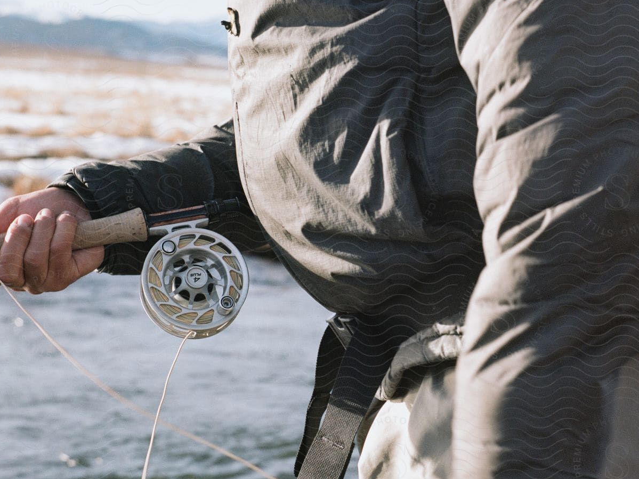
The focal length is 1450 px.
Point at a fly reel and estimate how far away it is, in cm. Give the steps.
Position in the image: (193, 281)
Opposite edges: (192, 338), (195, 225)
Size in the image = sqrt((195 - 192)^2 + (338 - 225)^2) = 113 px
Real size ≈ 11.7 cm
Distance = focal length * real size / size in the image = 1450 * 11.7 / 113 = 150.1 cm
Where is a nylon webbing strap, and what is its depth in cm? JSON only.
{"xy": [339, 420], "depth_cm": 130.9}
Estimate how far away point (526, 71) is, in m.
1.03
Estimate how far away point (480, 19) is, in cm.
105.3
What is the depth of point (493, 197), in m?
1.06
